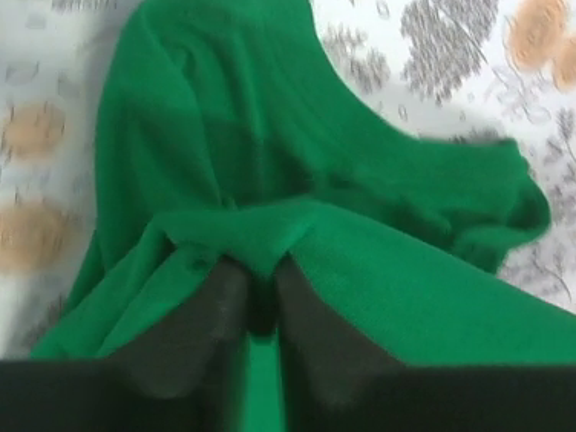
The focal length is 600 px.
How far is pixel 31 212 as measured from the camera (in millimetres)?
200

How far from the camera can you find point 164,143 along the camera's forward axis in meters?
0.197

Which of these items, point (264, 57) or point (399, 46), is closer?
point (264, 57)

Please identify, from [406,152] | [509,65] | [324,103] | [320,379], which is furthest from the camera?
[509,65]

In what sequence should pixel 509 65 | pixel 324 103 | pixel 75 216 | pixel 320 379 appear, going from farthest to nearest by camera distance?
pixel 509 65 → pixel 324 103 → pixel 75 216 → pixel 320 379

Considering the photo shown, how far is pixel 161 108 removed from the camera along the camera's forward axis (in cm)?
19.0

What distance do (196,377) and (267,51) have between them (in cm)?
15.9

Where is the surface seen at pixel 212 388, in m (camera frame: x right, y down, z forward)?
(-0.010, 0.022, 0.079)

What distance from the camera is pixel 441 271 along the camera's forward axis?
18.7cm

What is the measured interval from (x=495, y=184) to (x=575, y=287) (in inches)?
7.45

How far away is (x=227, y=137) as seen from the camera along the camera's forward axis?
8.52 inches

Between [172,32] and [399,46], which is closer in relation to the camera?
[172,32]

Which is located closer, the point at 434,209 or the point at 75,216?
the point at 75,216

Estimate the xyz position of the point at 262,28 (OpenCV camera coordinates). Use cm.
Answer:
(-0.9, -6.5, 20.6)

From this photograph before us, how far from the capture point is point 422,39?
0.255 m

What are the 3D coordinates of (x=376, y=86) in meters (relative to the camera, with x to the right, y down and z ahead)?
(0.037, -0.055, 0.254)

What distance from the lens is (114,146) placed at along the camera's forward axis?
19.2cm

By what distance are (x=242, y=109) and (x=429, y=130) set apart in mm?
110

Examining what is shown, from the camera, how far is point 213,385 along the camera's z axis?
0.081 m

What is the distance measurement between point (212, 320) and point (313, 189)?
153 mm

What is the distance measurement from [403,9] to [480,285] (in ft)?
0.384

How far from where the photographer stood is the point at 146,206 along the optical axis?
0.202m

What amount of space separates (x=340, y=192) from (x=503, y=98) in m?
0.111
